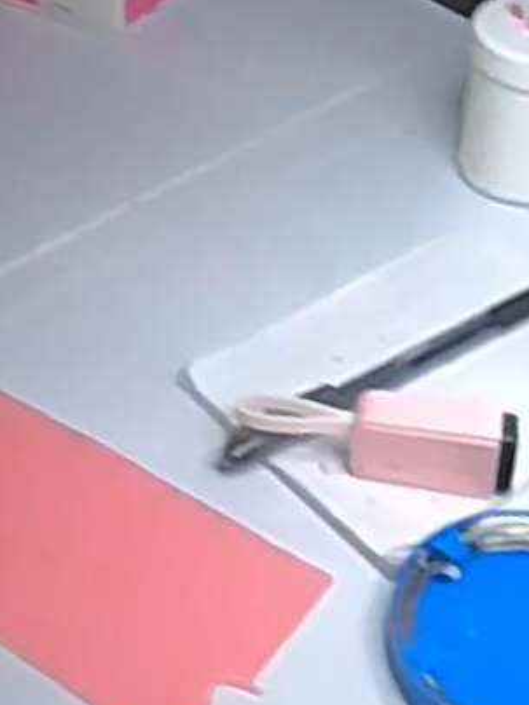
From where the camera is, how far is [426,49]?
0.605 m

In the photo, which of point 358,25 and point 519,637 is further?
point 358,25

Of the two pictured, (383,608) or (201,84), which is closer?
(383,608)

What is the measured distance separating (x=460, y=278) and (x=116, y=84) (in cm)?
19.7

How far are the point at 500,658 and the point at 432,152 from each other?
0.838 ft

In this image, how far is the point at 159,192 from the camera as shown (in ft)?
1.767

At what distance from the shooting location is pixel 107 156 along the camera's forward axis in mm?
556

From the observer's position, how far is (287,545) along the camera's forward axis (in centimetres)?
40.0

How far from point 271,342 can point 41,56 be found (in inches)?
8.94

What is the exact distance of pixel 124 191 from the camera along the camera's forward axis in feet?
1.772

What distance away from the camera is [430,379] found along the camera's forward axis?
44.3 cm

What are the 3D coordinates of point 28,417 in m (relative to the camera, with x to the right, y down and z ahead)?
(-0.078, 0.021, 0.428)

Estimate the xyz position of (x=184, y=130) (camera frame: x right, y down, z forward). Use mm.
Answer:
(-35, -98, 571)

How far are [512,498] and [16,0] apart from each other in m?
0.366

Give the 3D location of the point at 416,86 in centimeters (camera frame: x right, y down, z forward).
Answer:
(6.8, -11.9, 59.1)

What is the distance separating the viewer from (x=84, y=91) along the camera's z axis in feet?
1.930

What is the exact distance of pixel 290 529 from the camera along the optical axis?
40.4 cm

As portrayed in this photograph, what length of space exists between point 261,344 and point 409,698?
0.143 meters

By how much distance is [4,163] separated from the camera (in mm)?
549

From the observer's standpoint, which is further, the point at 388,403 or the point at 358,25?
the point at 358,25
